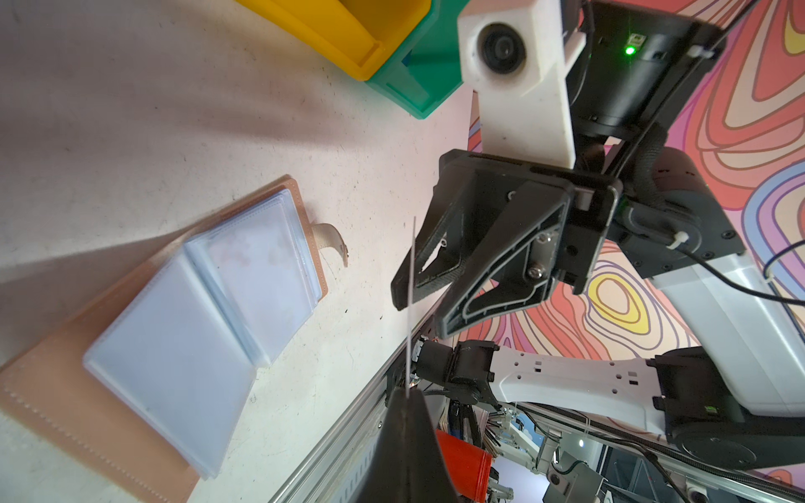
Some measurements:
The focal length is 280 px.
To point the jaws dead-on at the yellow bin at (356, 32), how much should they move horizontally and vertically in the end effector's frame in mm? left by 31mm, up by 122mm
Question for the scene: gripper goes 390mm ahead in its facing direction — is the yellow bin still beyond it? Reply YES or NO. NO
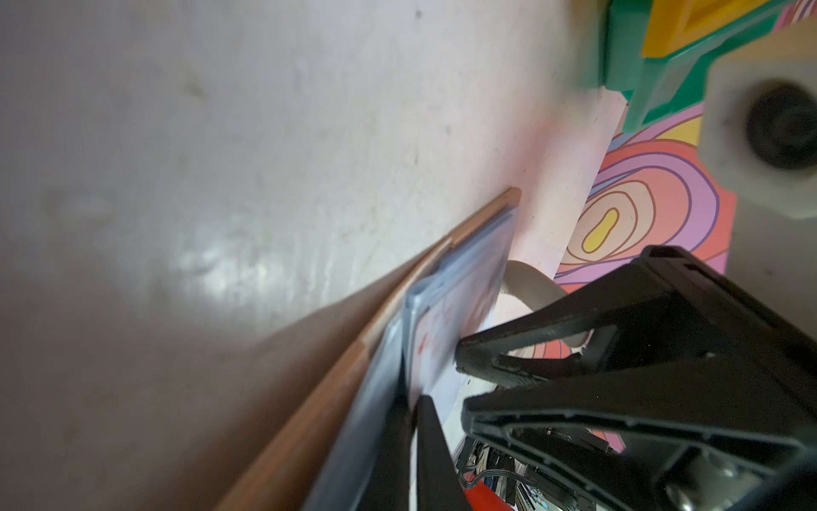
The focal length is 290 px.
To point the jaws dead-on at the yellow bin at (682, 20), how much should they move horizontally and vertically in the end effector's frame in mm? right by 96mm, up by 111mm
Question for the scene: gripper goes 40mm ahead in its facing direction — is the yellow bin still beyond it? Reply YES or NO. YES
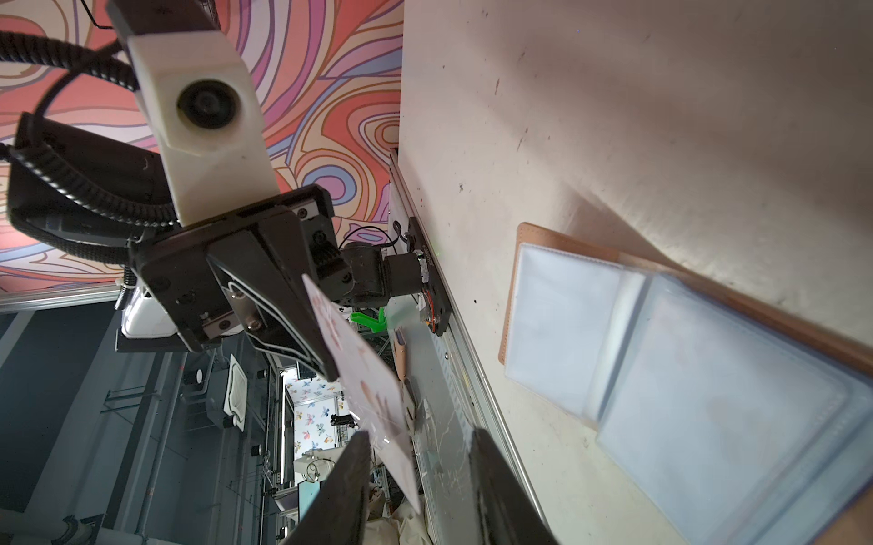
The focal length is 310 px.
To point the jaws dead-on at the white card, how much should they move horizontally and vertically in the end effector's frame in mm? left by 17mm, up by 13mm
